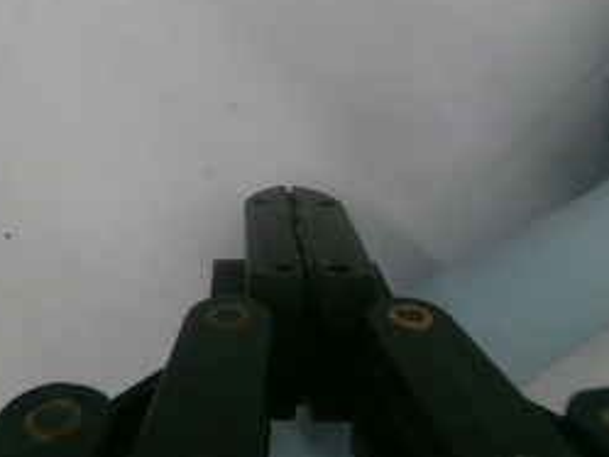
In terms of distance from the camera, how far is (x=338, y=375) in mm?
82

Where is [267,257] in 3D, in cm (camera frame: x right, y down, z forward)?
(-0.6, 0.5, 8.2)

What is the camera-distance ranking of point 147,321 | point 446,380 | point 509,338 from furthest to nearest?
point 147,321 → point 509,338 → point 446,380

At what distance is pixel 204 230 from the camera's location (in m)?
0.121

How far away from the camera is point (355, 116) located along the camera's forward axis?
0.406 feet

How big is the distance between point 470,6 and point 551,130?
0.034 m

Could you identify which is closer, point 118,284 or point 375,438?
point 375,438

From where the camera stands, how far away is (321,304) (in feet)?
0.258

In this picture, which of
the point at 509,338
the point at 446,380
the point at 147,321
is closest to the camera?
the point at 446,380

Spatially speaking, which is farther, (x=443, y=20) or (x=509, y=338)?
(x=443, y=20)

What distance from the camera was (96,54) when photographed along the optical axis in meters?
0.124

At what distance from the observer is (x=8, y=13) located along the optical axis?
124 mm

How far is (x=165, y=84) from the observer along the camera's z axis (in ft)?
0.405

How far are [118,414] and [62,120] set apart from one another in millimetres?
86

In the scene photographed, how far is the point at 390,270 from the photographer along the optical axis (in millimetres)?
121

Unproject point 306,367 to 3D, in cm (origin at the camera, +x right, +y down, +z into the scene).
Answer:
(0.0, 2.1, 8.2)

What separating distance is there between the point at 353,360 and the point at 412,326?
0.012 metres

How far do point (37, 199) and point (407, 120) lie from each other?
8.8cm

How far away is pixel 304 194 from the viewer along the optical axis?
120 millimetres

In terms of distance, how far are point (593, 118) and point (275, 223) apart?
80 mm

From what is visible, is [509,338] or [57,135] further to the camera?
[57,135]

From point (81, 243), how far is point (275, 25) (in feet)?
0.226

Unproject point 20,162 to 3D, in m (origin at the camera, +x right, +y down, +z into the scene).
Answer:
(-0.068, -0.016, 0.121)
